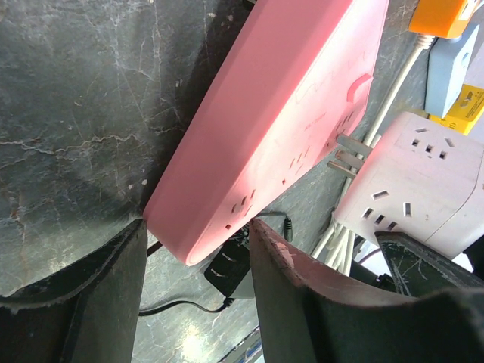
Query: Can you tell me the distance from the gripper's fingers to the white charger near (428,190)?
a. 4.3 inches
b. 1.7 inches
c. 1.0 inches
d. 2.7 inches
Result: a
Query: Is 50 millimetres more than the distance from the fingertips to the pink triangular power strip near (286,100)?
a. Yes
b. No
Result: b
